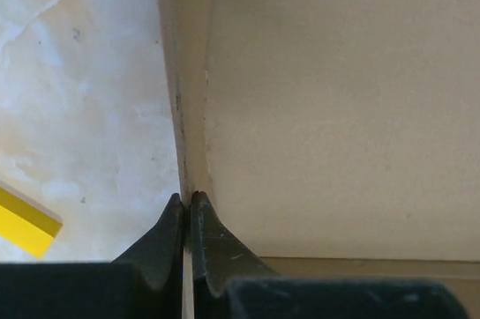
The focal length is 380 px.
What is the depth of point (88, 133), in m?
0.219
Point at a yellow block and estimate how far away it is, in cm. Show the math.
Pixel: (6, 214)
Edges: (6, 239), (27, 203)
Span in the image = sqrt((27 - 6)^2 + (239 - 203)^2) = 42 px
Actual span ≈ 2.7 cm
Distance from the camera = focal length * actual span / span in the image = 380 * 2.7 / 42 = 24.4 cm
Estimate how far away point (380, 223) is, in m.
0.205
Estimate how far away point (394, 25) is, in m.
0.163
